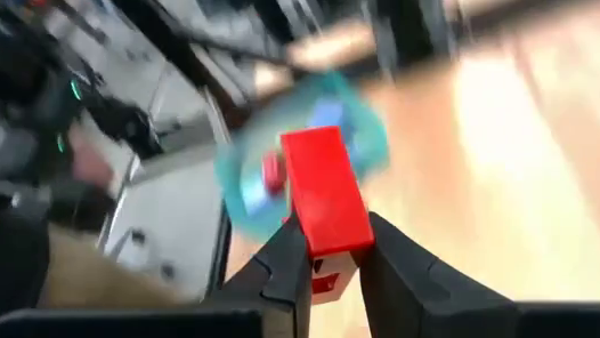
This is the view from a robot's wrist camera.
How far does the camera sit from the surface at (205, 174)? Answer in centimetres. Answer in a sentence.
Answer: The distance between the lens and the surface at (205, 174) is 222.2 centimetres.
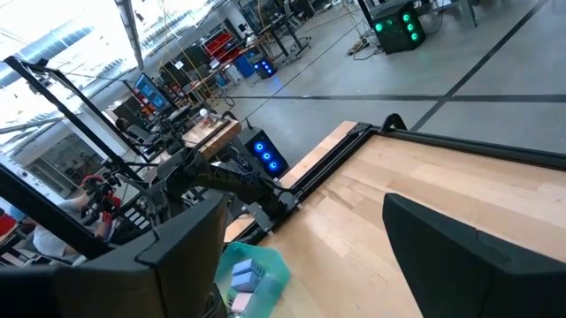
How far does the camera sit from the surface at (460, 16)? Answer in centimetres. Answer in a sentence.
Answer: The distance between the lens and the surface at (460, 16) is 334.6 centimetres.
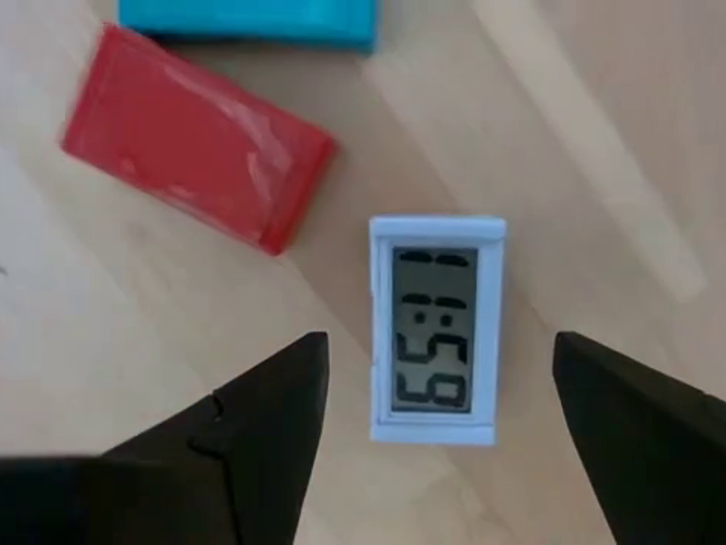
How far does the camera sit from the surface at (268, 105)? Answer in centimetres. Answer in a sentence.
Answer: The distance between the lens and the surface at (268, 105) is 12.5 centimetres.
